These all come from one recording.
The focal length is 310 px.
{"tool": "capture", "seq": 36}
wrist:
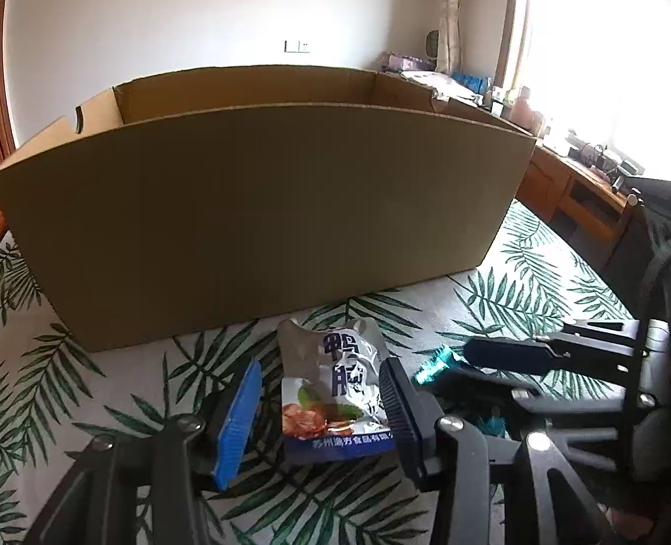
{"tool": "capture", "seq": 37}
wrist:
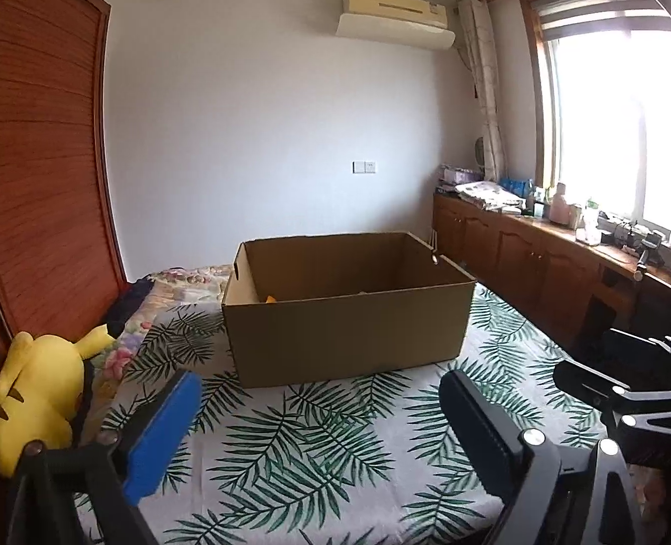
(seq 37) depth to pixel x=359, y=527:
7 in
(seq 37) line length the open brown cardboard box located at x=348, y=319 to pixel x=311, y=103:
79 in
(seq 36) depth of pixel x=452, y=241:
8 in
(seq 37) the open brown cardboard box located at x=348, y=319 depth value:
13 in
